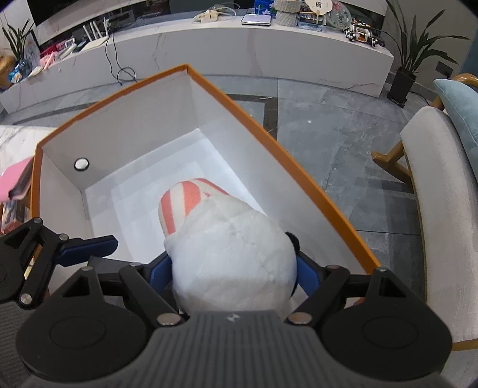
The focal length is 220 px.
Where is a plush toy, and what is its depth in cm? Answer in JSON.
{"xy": [230, 257], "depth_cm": 9.7}
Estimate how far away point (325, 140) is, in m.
0.863
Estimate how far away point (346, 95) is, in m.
1.033
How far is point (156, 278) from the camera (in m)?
0.096
